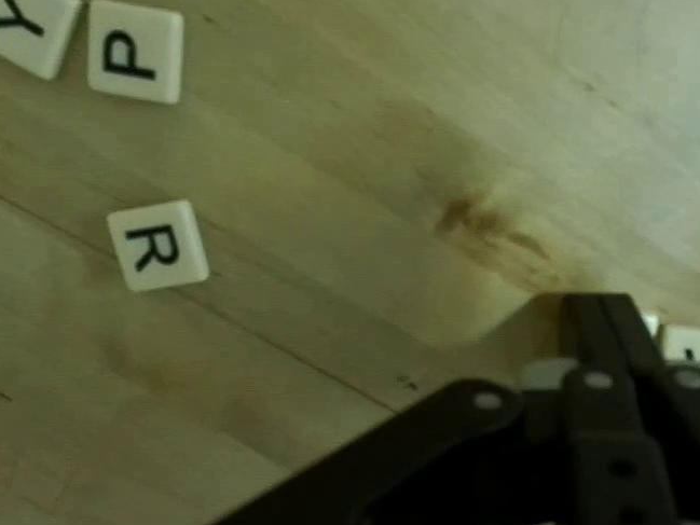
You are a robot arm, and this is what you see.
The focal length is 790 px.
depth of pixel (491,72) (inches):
6
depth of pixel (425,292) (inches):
7
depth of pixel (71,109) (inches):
7
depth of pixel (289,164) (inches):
7
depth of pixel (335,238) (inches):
7
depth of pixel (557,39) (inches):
6
